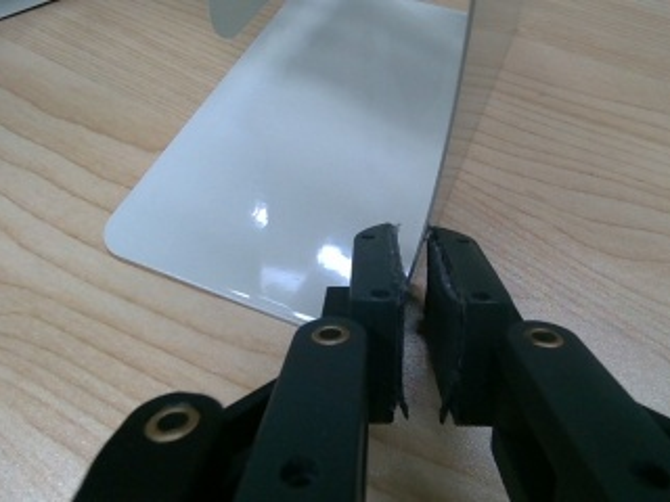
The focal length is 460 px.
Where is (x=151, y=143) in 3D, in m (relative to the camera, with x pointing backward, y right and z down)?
(-0.149, -0.057, -0.034)

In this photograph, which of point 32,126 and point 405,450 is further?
point 32,126

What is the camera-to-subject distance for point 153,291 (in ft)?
0.399

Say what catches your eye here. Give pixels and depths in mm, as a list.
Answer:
- metal plate (308, 157): 140 mm

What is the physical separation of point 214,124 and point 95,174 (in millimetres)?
39

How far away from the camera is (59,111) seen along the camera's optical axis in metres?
0.160

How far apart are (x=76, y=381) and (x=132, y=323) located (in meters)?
0.017

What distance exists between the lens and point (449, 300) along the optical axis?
0.255 ft

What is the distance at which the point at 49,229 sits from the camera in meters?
0.135

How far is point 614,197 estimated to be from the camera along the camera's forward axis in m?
0.123

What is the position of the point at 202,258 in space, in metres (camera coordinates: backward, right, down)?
(-0.124, -0.035, 0.002)

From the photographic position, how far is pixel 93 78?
0.553 ft

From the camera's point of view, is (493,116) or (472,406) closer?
(472,406)

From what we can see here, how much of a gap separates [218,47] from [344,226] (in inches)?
3.71

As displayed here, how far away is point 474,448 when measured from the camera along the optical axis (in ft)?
0.312

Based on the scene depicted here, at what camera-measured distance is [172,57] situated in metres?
0.171

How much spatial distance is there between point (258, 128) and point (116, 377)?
82 mm

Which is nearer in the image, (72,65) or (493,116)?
(493,116)
